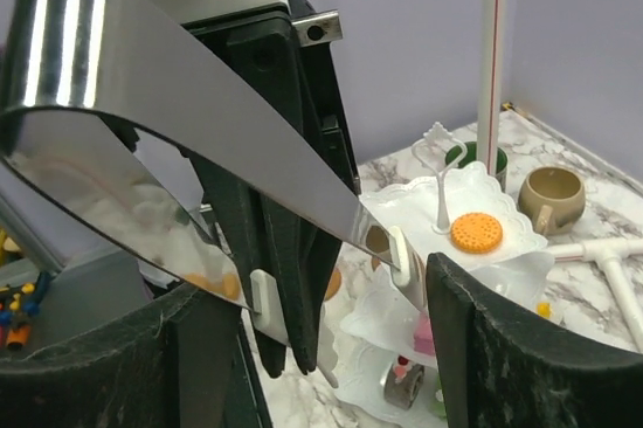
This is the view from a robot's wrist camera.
the orange biscuit at 476,232 physical width:
1.8 inches
viewer distance to the orange biscuit at 476,232:
17.3 inches
measured depth of the pink pastry:
19.0 inches
